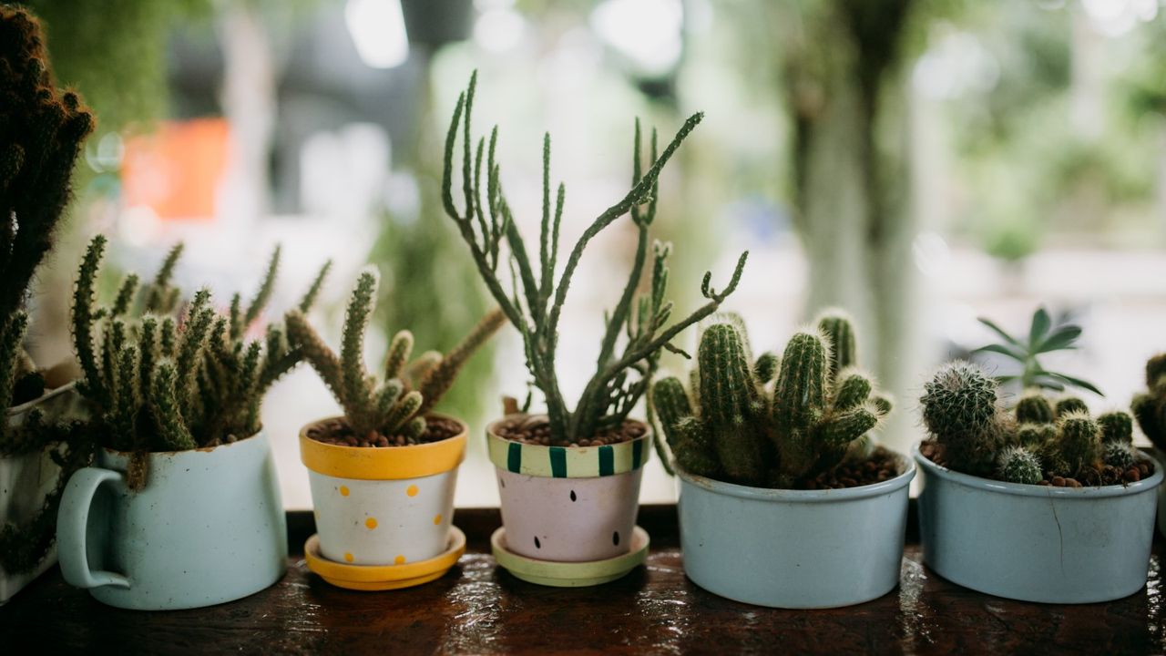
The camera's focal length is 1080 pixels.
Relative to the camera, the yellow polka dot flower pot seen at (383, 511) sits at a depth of 57.7 cm.
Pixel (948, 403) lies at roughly 56.4 cm from the camera.
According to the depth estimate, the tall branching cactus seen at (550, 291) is 59.0 cm from the camera.
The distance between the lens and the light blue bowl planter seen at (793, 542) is 55.3 cm.
